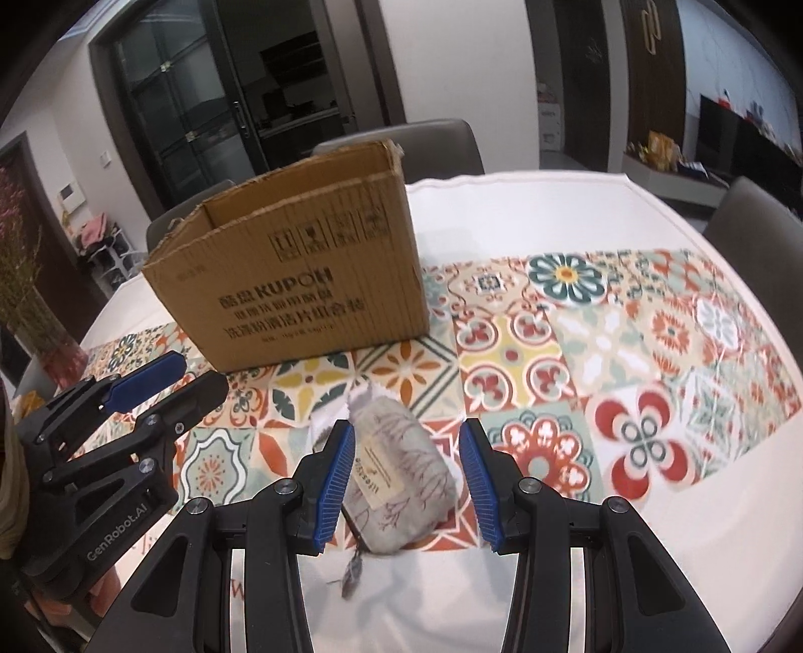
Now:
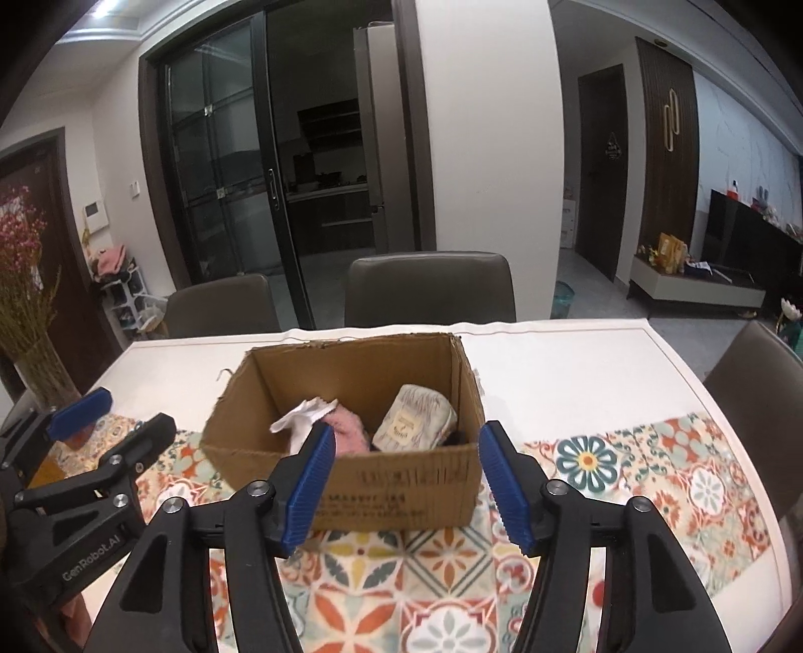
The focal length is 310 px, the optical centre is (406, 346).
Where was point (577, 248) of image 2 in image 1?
[566, 150]
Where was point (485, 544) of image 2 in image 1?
[448, 355]
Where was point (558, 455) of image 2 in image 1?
[531, 269]
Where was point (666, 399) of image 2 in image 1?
[654, 236]
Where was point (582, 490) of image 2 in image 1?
[563, 300]
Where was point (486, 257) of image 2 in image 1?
[446, 124]
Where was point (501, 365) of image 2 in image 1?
[466, 206]
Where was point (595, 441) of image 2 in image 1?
[574, 258]
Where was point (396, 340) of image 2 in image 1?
[331, 155]
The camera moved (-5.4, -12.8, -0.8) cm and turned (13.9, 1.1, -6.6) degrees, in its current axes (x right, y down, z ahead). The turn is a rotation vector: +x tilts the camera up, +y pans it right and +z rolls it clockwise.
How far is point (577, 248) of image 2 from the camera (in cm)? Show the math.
Same point in image 1: (566, 150)
Lens distortion: too large to triangulate
Estimated depth ≈ 307.6 cm
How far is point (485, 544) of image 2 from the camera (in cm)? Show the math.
Same point in image 1: (448, 355)
Lens distortion: too large to triangulate
Estimated depth ≈ 26.3 cm
